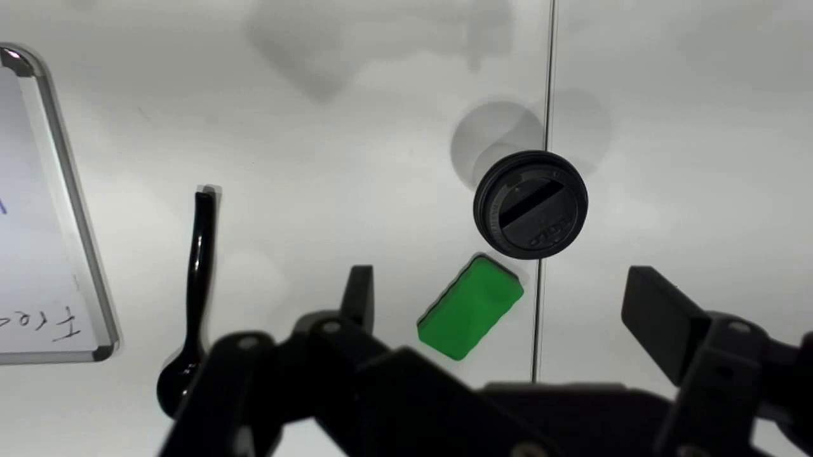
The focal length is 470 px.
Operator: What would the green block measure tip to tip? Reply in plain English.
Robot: Taking its longest dimension, the green block measures about 105 mm.
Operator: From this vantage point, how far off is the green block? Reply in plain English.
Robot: The estimated depth of the green block from the camera is 438 mm.
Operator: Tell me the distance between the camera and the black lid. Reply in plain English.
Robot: The black lid appears at a camera distance of 311 mm.
